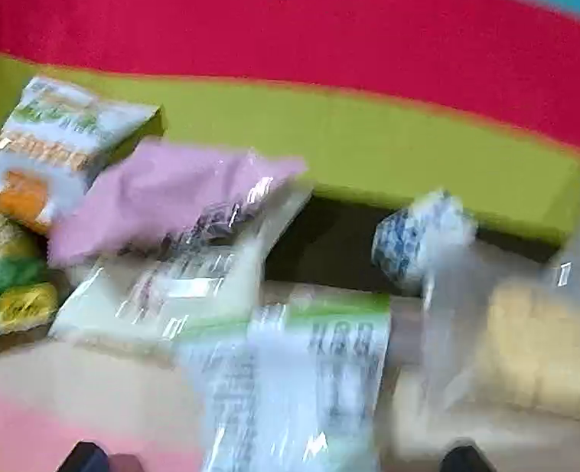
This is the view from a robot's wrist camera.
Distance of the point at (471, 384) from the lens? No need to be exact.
approx. 12 cm
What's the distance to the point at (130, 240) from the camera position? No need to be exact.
approx. 15 cm
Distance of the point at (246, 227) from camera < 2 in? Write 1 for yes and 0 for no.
0
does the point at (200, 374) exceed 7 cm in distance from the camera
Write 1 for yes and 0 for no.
1
